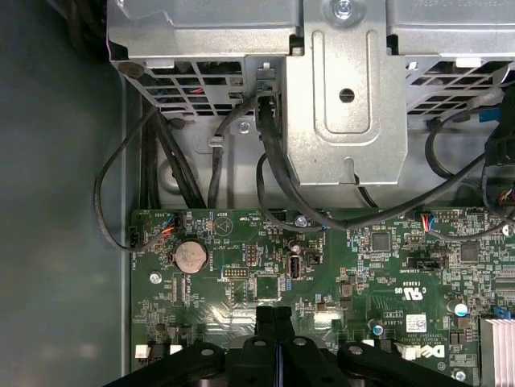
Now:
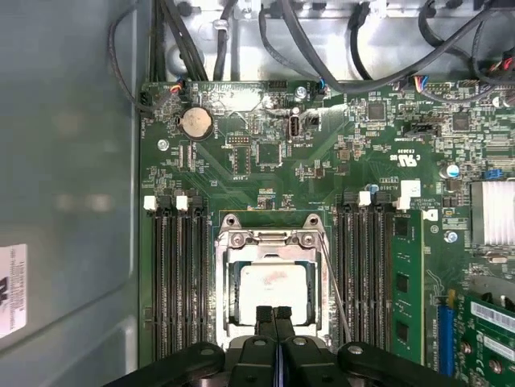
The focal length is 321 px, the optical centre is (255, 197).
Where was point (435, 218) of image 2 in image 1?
[442, 355]
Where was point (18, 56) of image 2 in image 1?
out of view
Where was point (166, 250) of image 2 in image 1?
out of view
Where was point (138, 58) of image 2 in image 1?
[128, 184]
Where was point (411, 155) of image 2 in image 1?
[417, 288]
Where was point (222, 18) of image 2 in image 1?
[217, 134]
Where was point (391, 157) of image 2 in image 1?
[396, 290]
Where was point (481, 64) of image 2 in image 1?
[489, 183]
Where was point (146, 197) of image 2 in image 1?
[137, 346]
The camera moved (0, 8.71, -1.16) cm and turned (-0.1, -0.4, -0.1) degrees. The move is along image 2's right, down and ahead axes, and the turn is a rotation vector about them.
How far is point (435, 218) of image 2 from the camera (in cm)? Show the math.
In image 1: (442, 355)
Lens distortion: small
With the camera's turn undone = (442, 355) rotated by (0.1, 0.4, 0.1) degrees = (445, 355)
Shift in y = 355 - 218 = 137 px
Pixels from centre = 355 - 197 = 158 px
Depth = (focal length * move down - pixels from centre * move ahead) / shift = (321 * 8.71 - 158 * (-1.16)) / 137 = (2795.91 - (-183.28)) / 137 = 2979.19 / 137 = 21.7 cm
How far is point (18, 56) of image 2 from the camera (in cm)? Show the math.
In image 1: out of view, so can't triangulate
Estimated depth ≈ 10.8 cm
